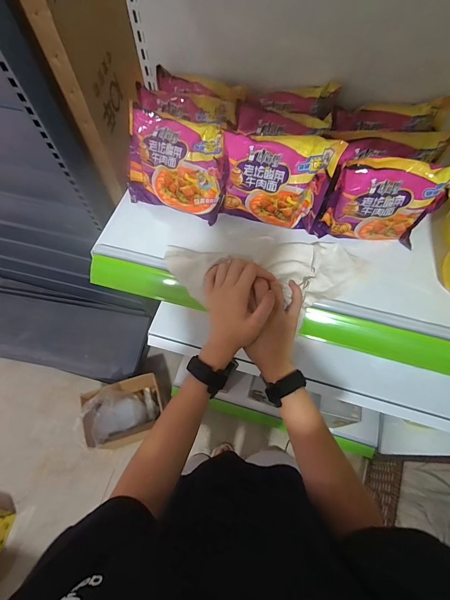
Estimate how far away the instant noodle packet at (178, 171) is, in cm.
48.6
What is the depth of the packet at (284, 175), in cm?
46.2
